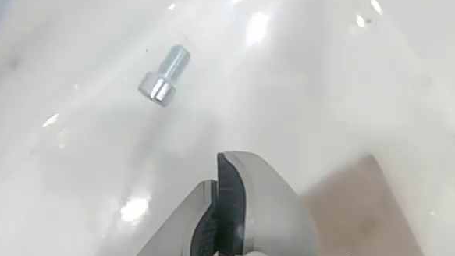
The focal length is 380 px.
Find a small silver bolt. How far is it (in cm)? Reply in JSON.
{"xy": [164, 74], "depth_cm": 14.1}
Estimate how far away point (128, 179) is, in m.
0.151
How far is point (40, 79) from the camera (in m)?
0.140
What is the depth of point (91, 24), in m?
0.136
